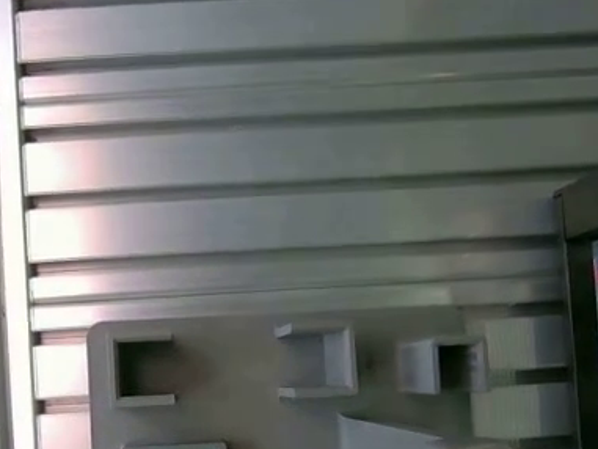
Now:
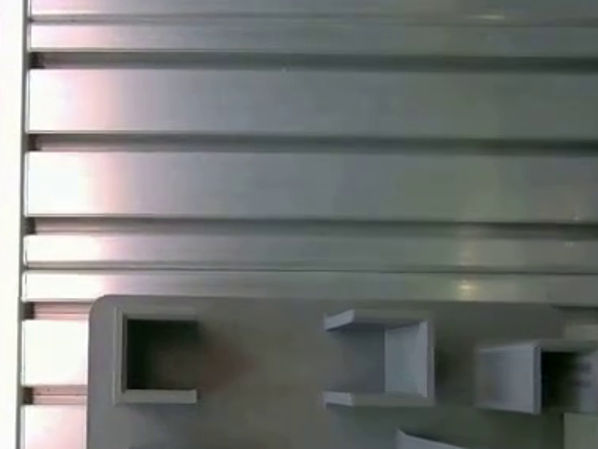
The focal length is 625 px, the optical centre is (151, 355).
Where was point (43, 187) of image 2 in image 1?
[42, 238]
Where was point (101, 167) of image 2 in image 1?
[89, 218]
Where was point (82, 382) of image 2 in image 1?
[84, 393]
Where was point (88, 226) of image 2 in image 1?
[81, 267]
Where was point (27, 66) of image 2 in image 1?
[22, 141]
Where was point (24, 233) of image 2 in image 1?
[29, 275]
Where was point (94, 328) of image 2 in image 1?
[91, 350]
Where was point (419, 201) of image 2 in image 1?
[344, 230]
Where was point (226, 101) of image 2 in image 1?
[185, 159]
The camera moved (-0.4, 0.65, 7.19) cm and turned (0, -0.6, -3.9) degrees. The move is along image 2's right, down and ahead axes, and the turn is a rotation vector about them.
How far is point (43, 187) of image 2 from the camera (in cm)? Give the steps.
In image 1: (42, 238)
Lens distortion: small
Corrected for the turn = (42, 238) rotated by (0, 0.6, 3.9) degrees = (57, 231)
Shift in y = 231 - 187 = 44 px
Pixels from centre = 231 - 355 = -124 px
Depth = (focal length × move down - pixels from centre × move ahead) / shift = (625 × 0.65 - (-124) × 7.19) / 44 = (406.25 - (-891.56)) / 44 = 1297.81 / 44 = 29.5 cm
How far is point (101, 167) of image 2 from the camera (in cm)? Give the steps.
In image 1: (89, 218)
Lens distortion: small
Corrected for the turn = (89, 218) rotated by (0, 0.6, 3.9) degrees = (105, 214)
Shift in y = 214 - 167 = 47 px
Pixels from centre = 214 - 355 = -141 px
Depth = (focal length × move down - pixels from centre × move ahead) / shift = (625 × 0.65 - (-141) × 7.19) / 47 = (406.25 - (-1013.79)) / 47 = 1420.04 / 47 = 30.2 cm
